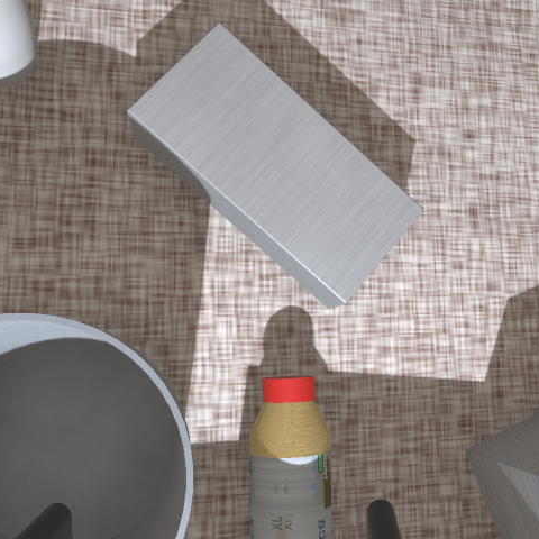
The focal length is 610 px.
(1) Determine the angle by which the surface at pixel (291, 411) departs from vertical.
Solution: 63°
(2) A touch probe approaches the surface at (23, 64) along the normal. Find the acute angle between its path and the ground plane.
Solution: 9°
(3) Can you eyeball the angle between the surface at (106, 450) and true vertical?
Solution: 90°
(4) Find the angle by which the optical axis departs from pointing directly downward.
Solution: 10°
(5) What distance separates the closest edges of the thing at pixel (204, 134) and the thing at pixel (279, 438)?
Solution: 0.043 meters
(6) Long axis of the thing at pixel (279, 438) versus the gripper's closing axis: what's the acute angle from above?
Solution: 89°
